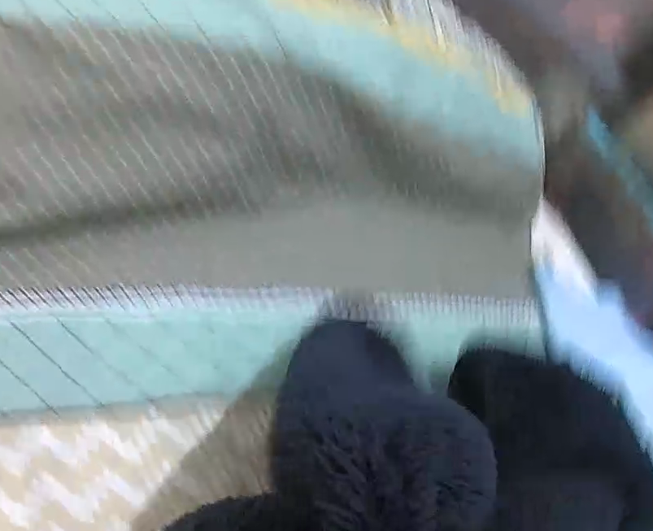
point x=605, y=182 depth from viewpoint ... 75.2 cm
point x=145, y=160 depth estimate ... 40.3 cm
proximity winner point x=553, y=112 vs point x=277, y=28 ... Point x=277, y=28
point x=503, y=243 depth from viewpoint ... 64.4 cm
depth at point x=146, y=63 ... 37.7 cm
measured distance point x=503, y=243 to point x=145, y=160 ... 46.2 cm
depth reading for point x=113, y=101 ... 37.3 cm
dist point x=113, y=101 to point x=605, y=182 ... 74.4 cm
